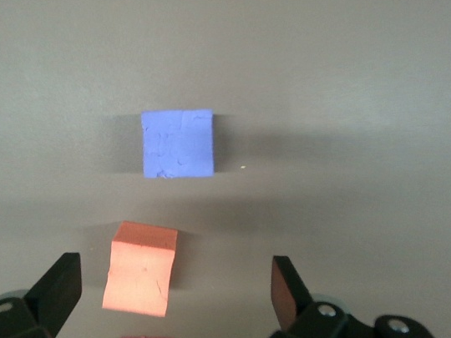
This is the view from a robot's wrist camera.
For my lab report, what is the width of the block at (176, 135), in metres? 0.060 m
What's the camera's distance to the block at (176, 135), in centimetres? 28.3 cm
